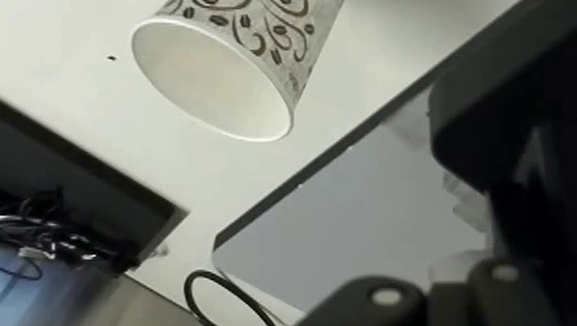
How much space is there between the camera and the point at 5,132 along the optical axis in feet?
3.095

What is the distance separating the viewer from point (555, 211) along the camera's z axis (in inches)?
5.50

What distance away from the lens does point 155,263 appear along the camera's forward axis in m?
1.183

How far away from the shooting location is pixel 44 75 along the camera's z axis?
0.814 m

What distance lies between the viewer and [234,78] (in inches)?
17.22

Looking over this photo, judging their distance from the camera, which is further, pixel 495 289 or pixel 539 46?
pixel 539 46

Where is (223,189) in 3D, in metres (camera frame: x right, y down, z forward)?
(-0.062, 0.026, 0.847)

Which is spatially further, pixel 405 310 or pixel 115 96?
pixel 115 96

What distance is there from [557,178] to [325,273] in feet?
0.362

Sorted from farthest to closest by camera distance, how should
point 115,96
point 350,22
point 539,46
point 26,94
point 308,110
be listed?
point 26,94 > point 115,96 > point 308,110 > point 350,22 > point 539,46

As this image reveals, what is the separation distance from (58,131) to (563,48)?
2.705 feet

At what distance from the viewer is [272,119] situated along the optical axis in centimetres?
42.9

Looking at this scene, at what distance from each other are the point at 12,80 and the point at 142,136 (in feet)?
0.467

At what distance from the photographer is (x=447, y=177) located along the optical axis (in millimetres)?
207

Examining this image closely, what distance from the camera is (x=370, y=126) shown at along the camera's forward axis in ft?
0.657

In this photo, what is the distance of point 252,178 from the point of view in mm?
792

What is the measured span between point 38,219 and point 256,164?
43.0 centimetres

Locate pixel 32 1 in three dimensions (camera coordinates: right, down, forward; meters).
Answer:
(-0.198, -0.129, 0.696)

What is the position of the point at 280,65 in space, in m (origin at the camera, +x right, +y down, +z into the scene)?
(-0.003, -0.046, 0.391)

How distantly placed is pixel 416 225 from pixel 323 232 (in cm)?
2.6

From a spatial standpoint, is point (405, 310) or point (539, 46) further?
point (539, 46)

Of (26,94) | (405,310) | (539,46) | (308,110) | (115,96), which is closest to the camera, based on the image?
(405,310)

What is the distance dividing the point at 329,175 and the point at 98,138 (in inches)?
27.45
